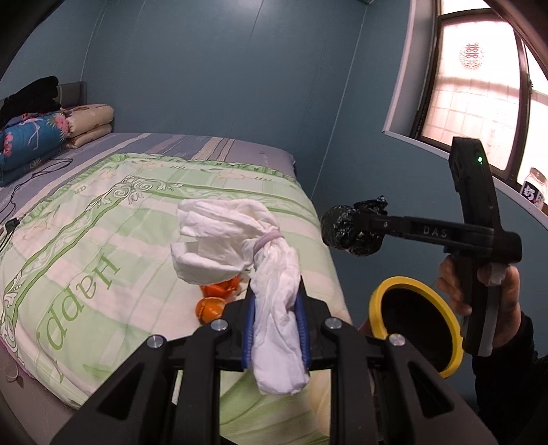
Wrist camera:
Relative to the camera, is the spot at (331, 92) nearer than the spot at (359, 307)? Answer yes or no. No.
The spot at (373, 91) is how far from the camera? A rough figure will do. 970 mm.
Does the spot at (162, 248) lie farther from the camera than the spot at (269, 183)? Answer yes or no. No.
In three-dimensional space, how far apart are the spot at (269, 183) and the spot at (331, 92)? A rough figure will do. 1273 mm.
